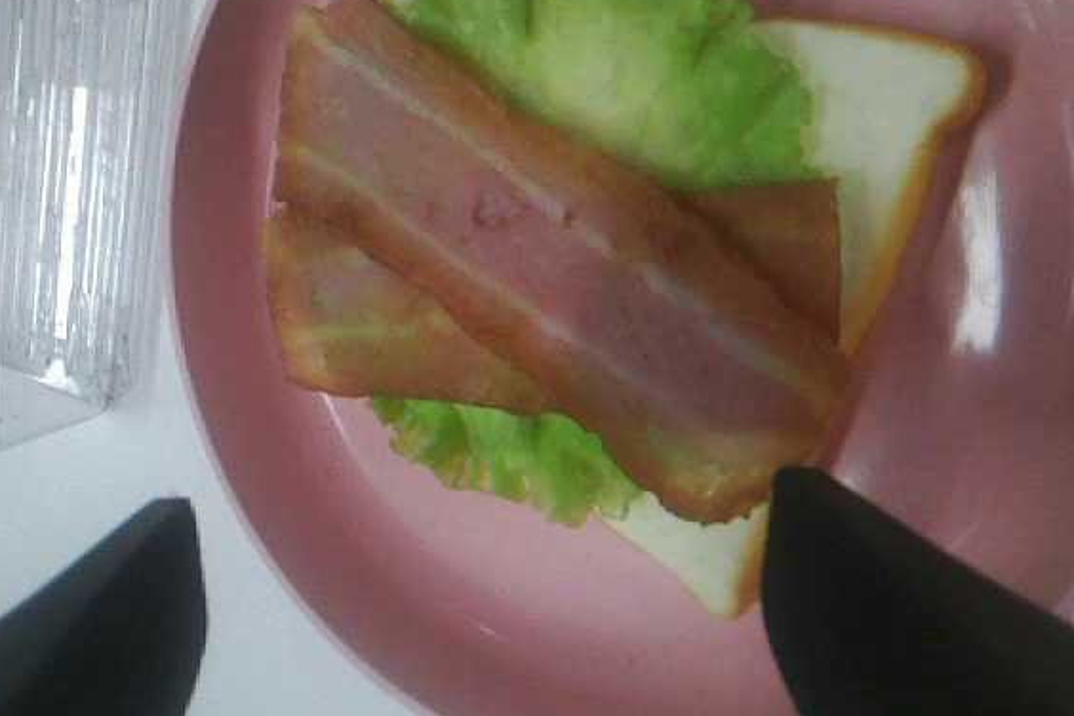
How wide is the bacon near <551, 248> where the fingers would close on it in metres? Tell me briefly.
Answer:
0.044 m or so.
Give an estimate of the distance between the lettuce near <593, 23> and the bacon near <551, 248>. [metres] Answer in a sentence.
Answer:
That's roughly 0.042 m.
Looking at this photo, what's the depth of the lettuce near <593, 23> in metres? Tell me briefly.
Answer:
0.177 m.
